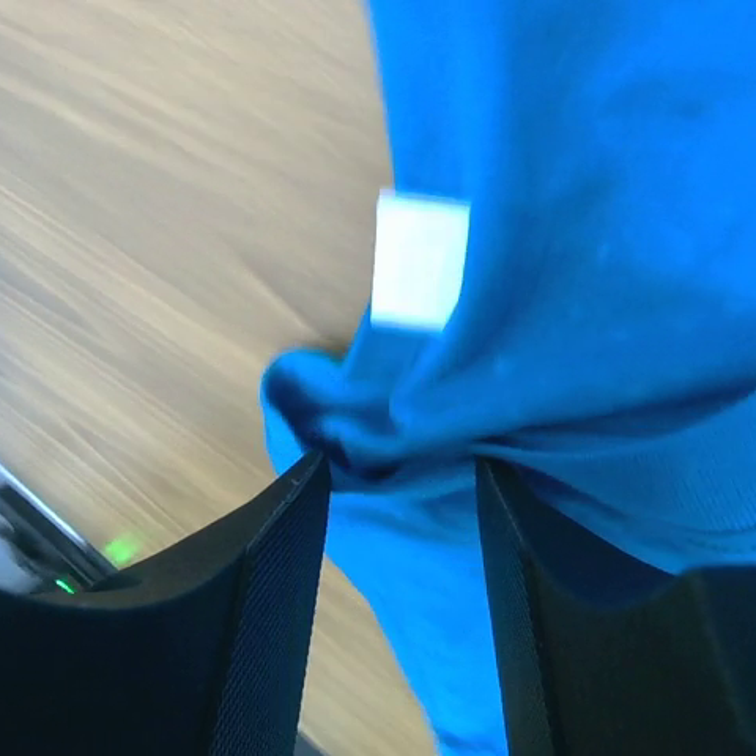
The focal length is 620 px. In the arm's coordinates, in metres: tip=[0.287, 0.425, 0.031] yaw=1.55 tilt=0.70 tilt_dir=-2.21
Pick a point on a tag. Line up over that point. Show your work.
Tag: at (422, 232)
Going straight down, the gripper lands at: (402, 460)
Gap right in the image ~ 0.007 m
Gap up in the image ~ 0.056 m
Image right, in the arm's axes = (cos(yaw), sin(yaw)) = (cos(1.55), sin(1.55)) = (0.021, 1.000)
Image up, in the arm's axes = (-sin(yaw), cos(yaw)) = (-1.000, 0.021)
Move = gap right * image right + gap up * image up = 0.007 * (0.021, 1.000) + 0.056 * (-1.000, 0.021) = (-0.056, 0.008) m
New position = tip + move = (0.287, 0.425) + (-0.056, 0.008) = (0.231, 0.433) m
Distance to move = sqrt((-0.056)**2 + 0.008**2) = 0.057 m
Lined up to begin with (within 0.02 m)? 0.057 >= 0.02, so no
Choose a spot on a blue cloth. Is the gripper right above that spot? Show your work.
Blue cloth: at (684, 331)
Going straight down, the gripper lands at: (402, 460)
Gap right in the image ~ 0.056 m
Gap up in the image ~ 0.044 m
Image right, in the arm's axes = (cos(yaw), sin(yaw)) = (cos(1.55), sin(1.55)) = (0.021, 1.000)
Image up, in the arm's axes = (-sin(yaw), cos(yaw)) = (-1.000, 0.021)
Move = gap right * image right + gap up * image up = 0.056 * (0.021, 1.000) + 0.044 * (-1.000, 0.021) = (-0.043, 0.057) m
New position = tip + move = (0.287, 0.425) + (-0.043, 0.057) = (0.244, 0.482) m
Distance to move = sqrt((-0.043)**2 + 0.057**2) = 0.071 m
Lined up (within 0.02 m)? 0.071 >= 0.02, so no
